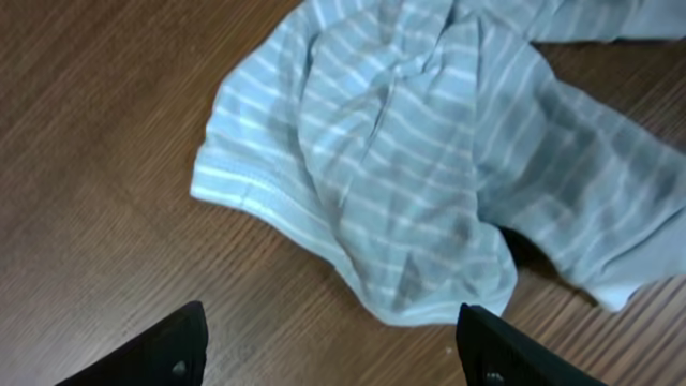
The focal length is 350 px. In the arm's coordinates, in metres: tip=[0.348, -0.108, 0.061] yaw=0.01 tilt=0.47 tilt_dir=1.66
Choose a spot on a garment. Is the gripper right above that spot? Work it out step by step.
Garment: pixel (403, 137)
Where the gripper would land: (345, 273)
Error right in the picture ≈ 0.026 m
Error up in the picture ≈ 0.061 m
Picture right, in the arm's axes = (cos(yaw), sin(yaw)) = (cos(0.01), sin(0.01)) = (1.000, 0.010)
Picture up, in the arm's axes = (-sin(yaw), cos(yaw)) = (-0.010, 1.000)
Move = error right × picture right + error up × picture up = 0.026 × (1.000, 0.010) + 0.061 × (-0.010, 1.000) = (0.025, 0.061) m
Target = tip + move = (0.348, -0.108) + (0.025, 0.061) = (0.373, -0.047) m
Length of the move = √(0.025² + 0.061²) = 0.066 m
Lined up (within 0.02 m)? 0.066 ≥ 0.02, so no
